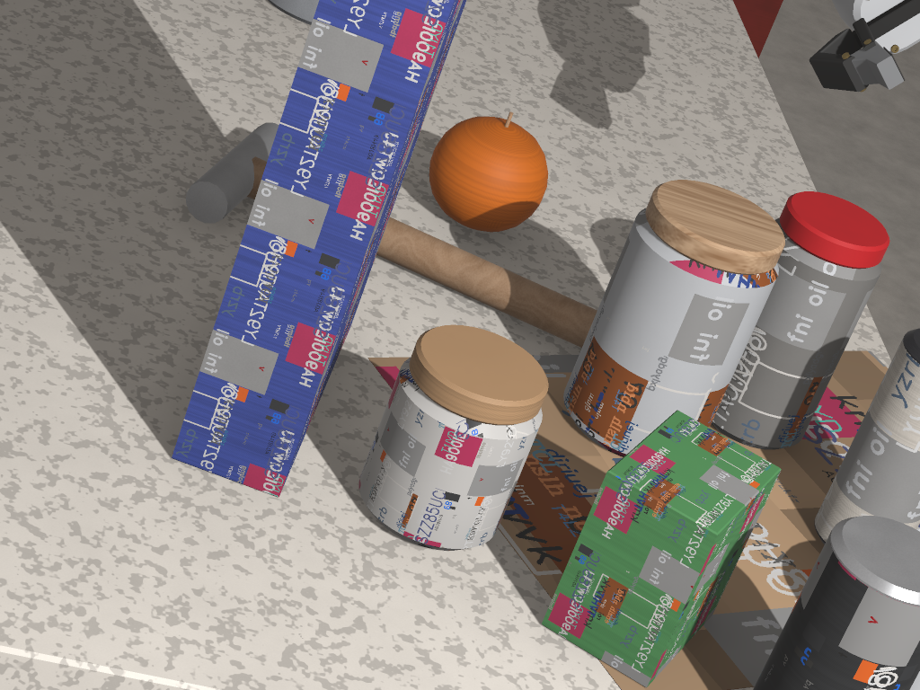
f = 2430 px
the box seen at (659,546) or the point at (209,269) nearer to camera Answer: box seen at (659,546)
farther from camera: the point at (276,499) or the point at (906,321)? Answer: point at (906,321)
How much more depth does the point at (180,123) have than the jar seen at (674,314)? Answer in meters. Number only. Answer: 0.23
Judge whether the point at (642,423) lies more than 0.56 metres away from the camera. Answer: yes
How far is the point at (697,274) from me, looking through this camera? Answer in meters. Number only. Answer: 1.31
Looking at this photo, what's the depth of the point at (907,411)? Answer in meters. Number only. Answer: 1.31
